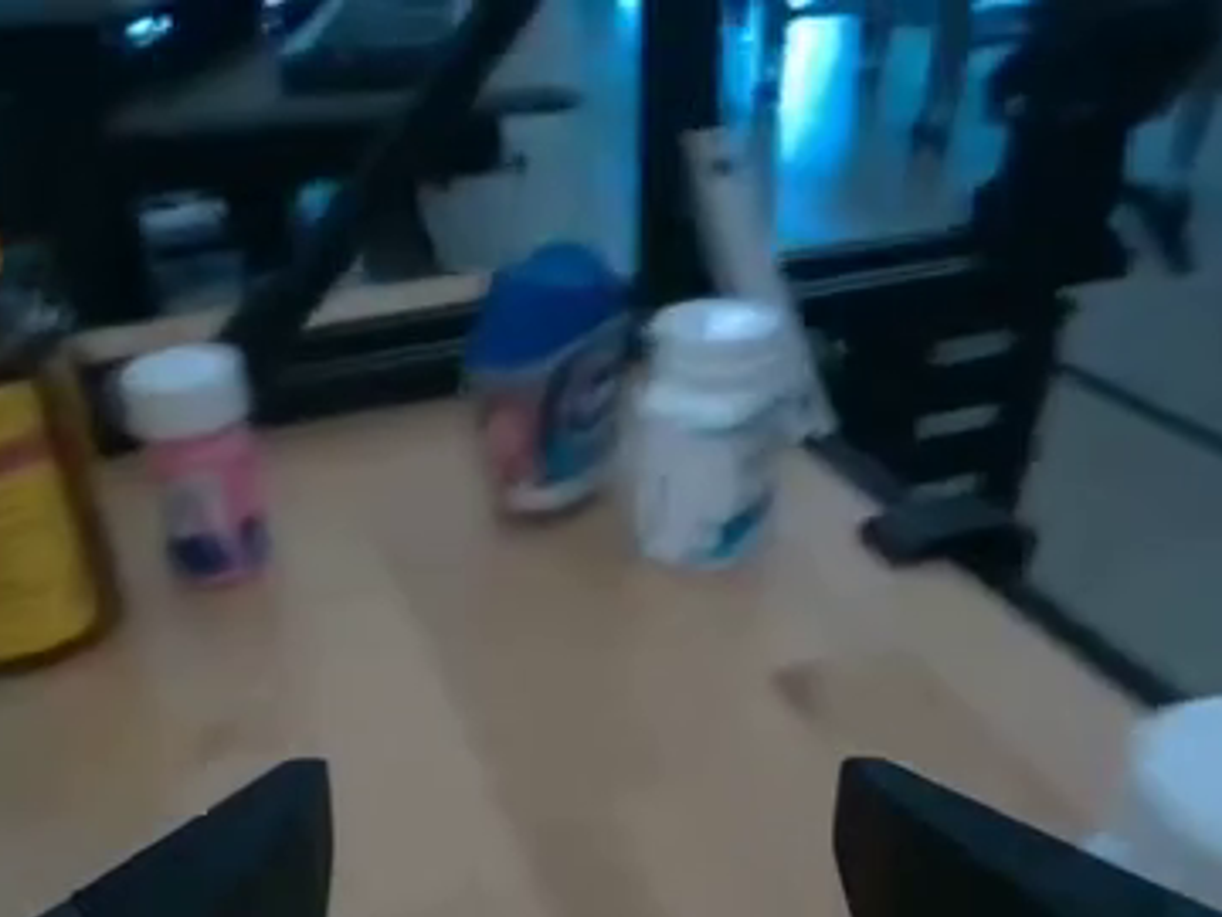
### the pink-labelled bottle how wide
~3.5 cm

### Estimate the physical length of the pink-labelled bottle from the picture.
~8.3 cm

